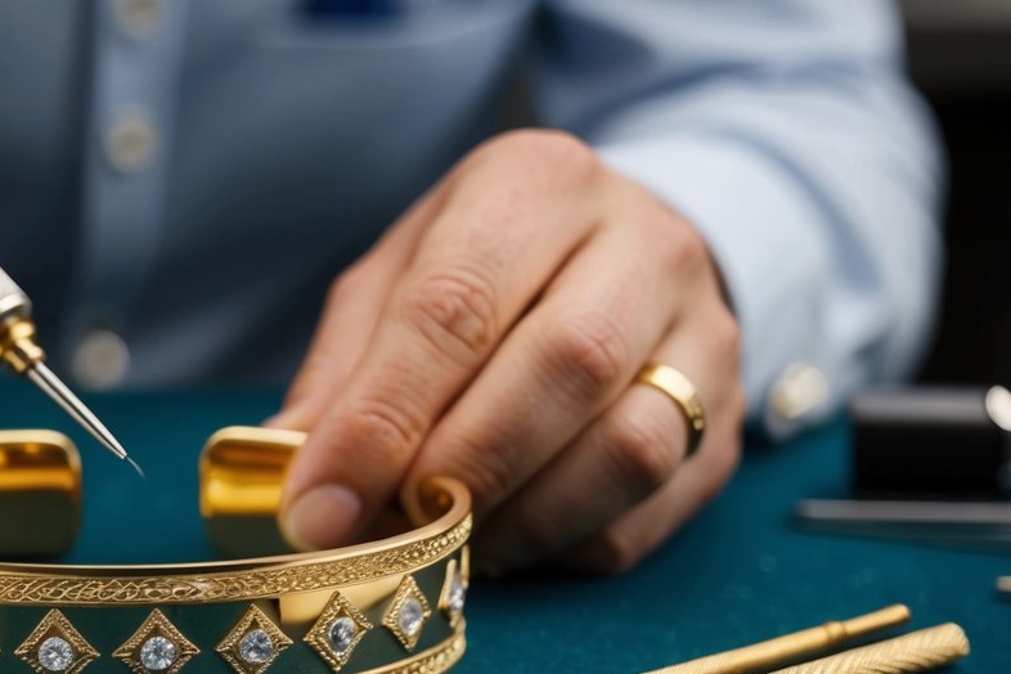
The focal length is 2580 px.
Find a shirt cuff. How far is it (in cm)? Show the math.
Position in the image: (754, 266)
Opposite edges: (686, 135), (826, 416)
Span in the image = sqrt((826 - 686)^2 + (416 - 135)^2) = 314 px
True span ≈ 4.7 cm
Depth = focal length * true span / span in the image = 2580 * 4.7 / 314 = 38.6 cm
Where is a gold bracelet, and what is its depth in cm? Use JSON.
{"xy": [95, 620], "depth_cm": 26.0}
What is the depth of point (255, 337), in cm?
47.5
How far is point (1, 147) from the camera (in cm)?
43.5
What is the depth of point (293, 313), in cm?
47.5
